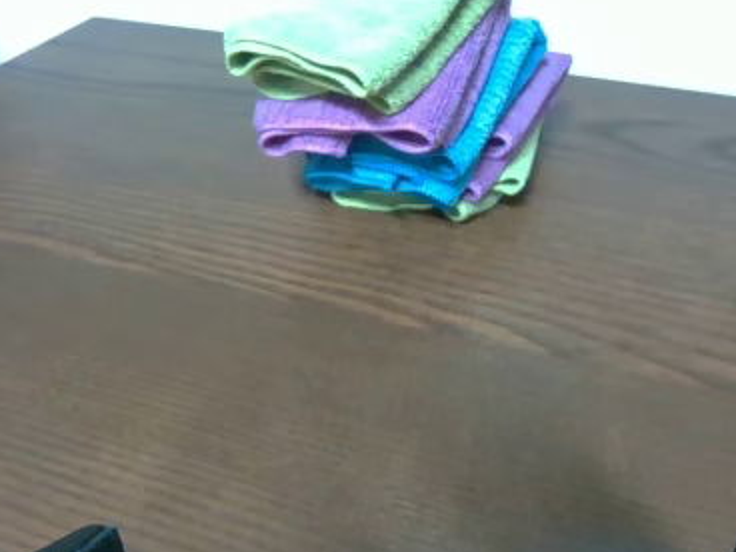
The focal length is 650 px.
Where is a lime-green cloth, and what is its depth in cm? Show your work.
Position in the image: (357, 35)
Opposite edges: (225, 43), (461, 43)
Size in pixels = 461 - 225 = 236 px
Real size ≈ 12.2 cm
Distance from the camera = focal length × real size / size in pixels = 650 × 12.2 / 236 = 33.6 cm
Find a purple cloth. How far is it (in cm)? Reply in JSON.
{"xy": [303, 125], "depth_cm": 34.9}
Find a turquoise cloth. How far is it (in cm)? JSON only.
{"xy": [379, 169], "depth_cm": 37.3}
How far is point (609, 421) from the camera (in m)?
0.293
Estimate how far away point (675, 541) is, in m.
0.250
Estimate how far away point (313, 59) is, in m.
0.314
